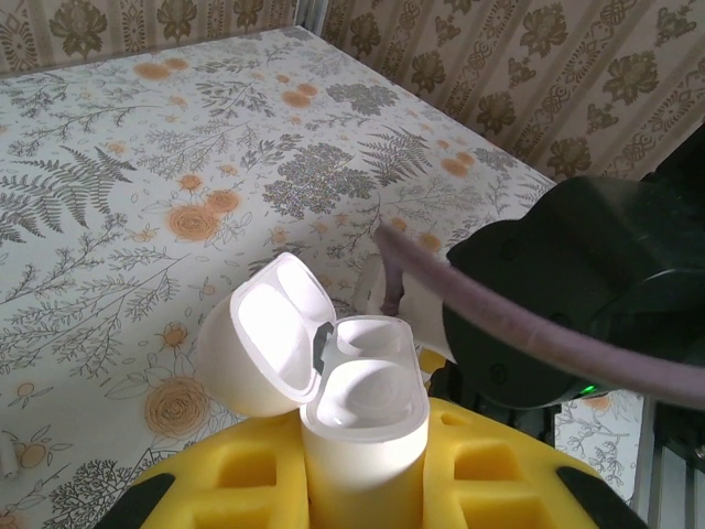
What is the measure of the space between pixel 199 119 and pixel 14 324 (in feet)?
0.98

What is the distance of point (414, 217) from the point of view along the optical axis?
0.49 m

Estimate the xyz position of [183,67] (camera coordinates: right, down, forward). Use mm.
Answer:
(-227, -259, 558)

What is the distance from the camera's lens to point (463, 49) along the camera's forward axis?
70.2cm

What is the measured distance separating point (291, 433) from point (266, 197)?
0.39 meters

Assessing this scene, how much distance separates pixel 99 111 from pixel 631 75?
68.3cm

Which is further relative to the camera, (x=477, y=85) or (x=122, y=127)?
(x=477, y=85)

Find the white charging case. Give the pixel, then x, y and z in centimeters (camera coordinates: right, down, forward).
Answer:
(365,401), at (0.2, 2.4, 7.5)

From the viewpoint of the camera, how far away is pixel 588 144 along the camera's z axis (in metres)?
0.67

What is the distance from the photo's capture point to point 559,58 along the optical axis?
0.63 meters

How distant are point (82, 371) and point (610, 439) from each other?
0.42 m

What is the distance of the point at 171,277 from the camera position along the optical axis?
34.5 cm

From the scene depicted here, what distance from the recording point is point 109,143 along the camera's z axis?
0.42 meters

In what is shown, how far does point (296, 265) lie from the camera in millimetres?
104

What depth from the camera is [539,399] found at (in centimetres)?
12.1

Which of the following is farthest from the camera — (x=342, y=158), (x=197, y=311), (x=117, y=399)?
(x=342, y=158)

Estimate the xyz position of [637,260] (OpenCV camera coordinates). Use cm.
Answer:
(6.6, -0.1, 10.0)

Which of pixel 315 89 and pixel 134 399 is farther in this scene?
pixel 315 89
